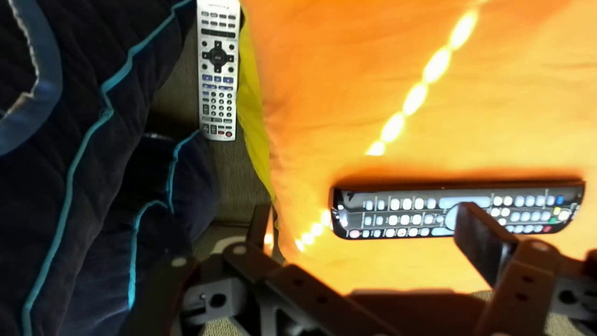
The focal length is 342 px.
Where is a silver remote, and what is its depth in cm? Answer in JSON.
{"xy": [217, 93], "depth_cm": 43.7}
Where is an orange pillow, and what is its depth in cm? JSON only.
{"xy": [326, 93], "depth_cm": 25.5}
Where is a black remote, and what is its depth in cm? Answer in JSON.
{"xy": [400, 205], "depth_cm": 26.5}
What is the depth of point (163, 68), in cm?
35.7
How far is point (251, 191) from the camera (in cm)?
52.6
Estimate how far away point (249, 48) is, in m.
0.37
